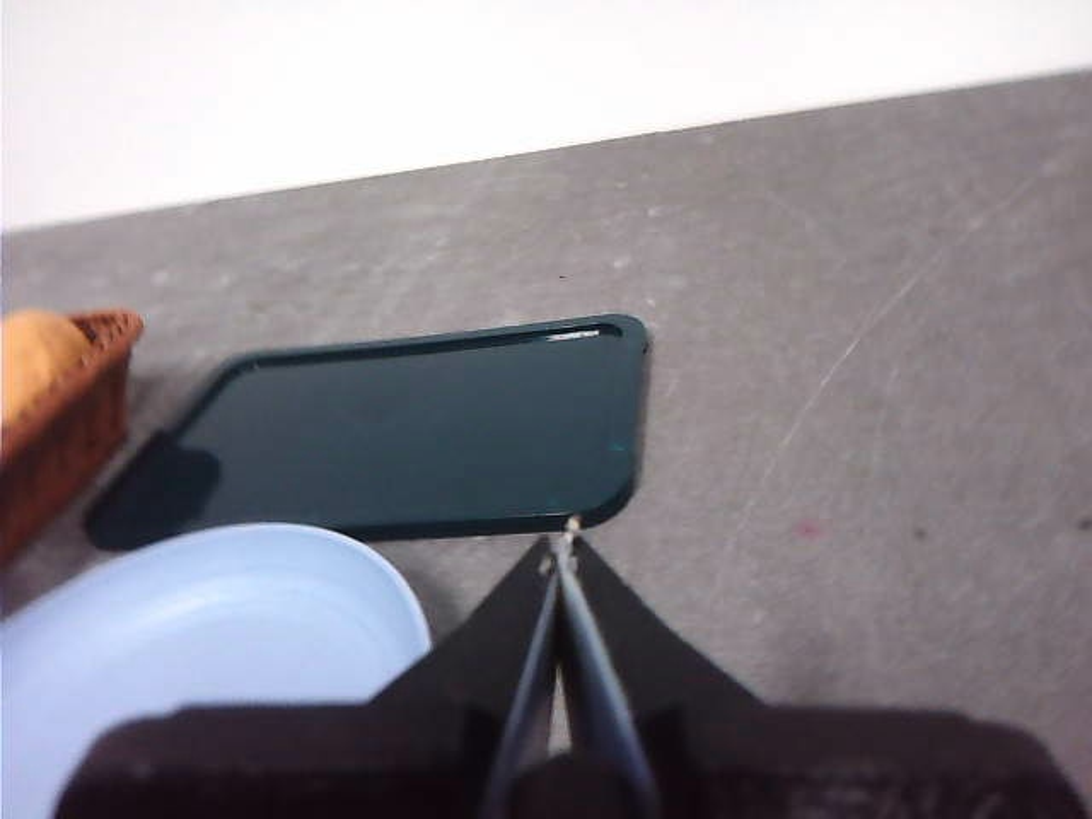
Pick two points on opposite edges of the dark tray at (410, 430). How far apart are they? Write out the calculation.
True size ≈ 27.4 cm
Edges: (116, 473), (643, 416)
Size in pixels = √((643 − 116)² + (473 − 416)²) = 530 px
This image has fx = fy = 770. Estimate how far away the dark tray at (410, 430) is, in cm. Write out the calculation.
Depth = focal length × true size / size in pixels = 770 × 27.4 / 530 = 39.8 cm
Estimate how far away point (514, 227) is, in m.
0.593
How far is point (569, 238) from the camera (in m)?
0.556
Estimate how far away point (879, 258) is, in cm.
43.6
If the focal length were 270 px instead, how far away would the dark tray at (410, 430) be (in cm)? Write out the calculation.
Depth = focal length × true size / size in pixels = 270 × 27.4 / 530 = 14.0 cm
